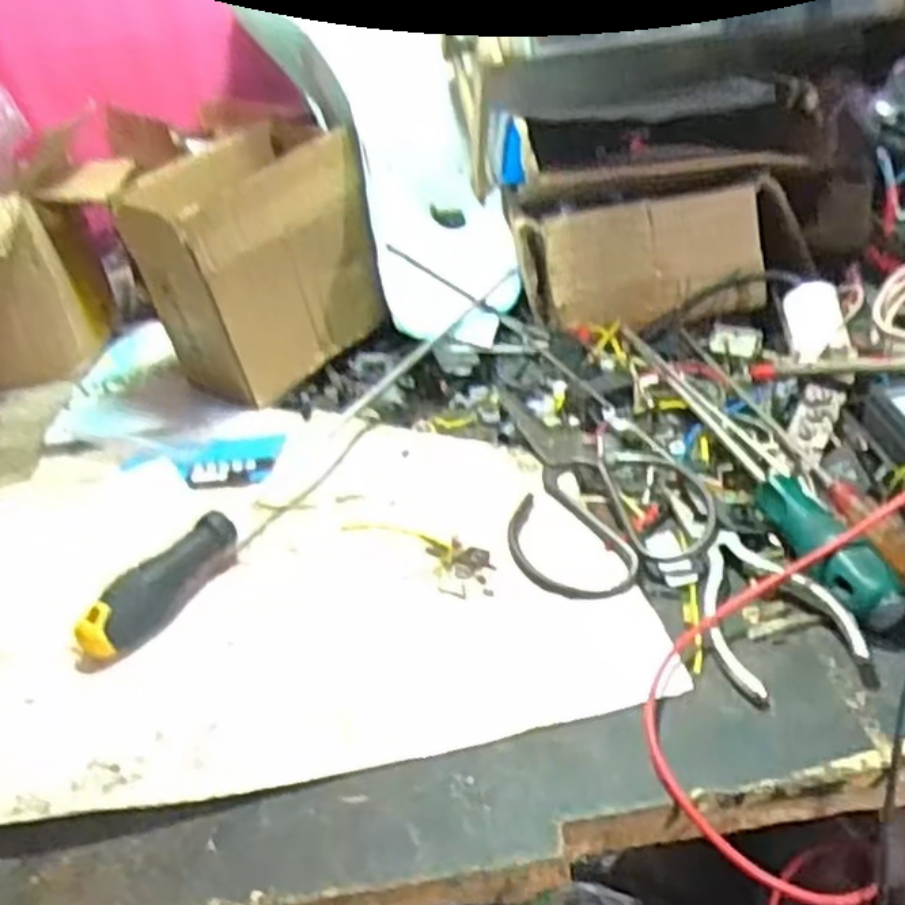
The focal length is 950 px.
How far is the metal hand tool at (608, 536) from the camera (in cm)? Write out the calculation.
Edges: (501, 405), (711, 495)
Actual size across the view ≈ 12.7 cm
Apparent size = √((711 - 501)² + (495 - 405)²) = 228 px
Distance from the camera = focal length × actual size / apparent size = 950 × 12.7 / 228 = 52.9 cm
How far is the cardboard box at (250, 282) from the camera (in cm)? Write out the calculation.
Edges: (217, 139), (321, 368)
Actual size across the view ≈ 17.8 cm
Apparent size = √((321 - 217)² + (368 - 139)²) = 252 px
Distance from the camera = focal length × actual size / apparent size = 950 × 17.8 / 252 = 67.1 cm
